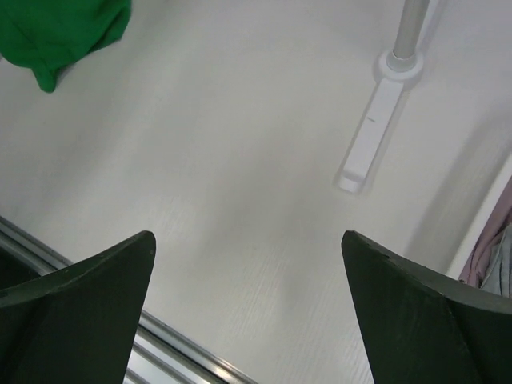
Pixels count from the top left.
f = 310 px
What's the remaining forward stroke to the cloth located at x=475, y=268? Around 4.5 cm
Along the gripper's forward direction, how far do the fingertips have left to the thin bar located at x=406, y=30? Around 28.3 cm
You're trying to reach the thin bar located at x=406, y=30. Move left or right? Right
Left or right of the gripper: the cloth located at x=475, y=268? Right
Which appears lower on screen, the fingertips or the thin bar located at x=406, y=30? The fingertips
